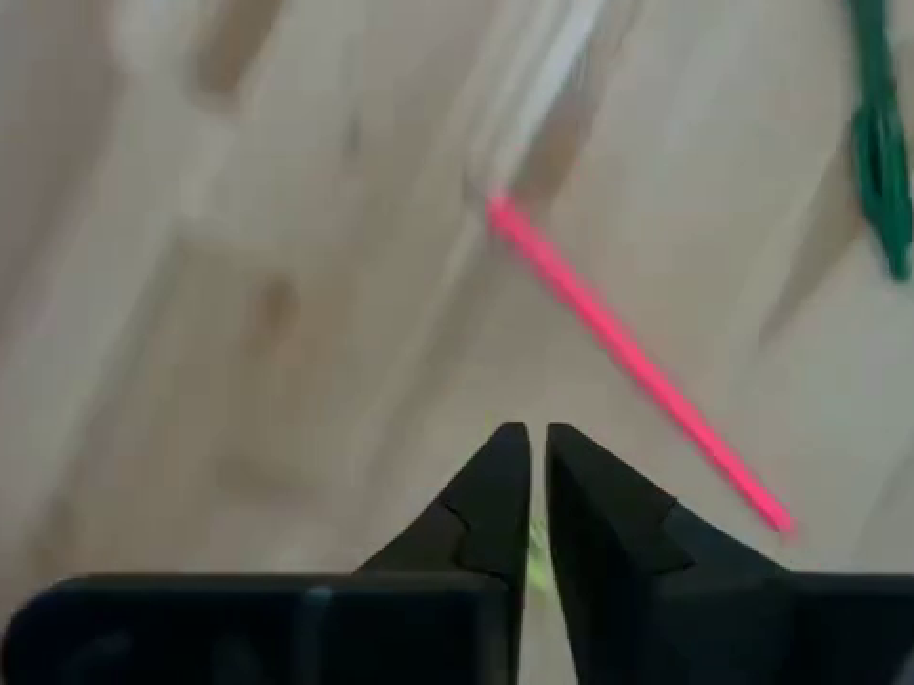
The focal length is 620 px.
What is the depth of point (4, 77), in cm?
18.7
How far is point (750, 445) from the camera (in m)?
0.221
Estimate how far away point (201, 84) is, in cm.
19.1
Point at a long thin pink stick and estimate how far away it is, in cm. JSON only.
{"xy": [640, 365], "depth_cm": 21.4}
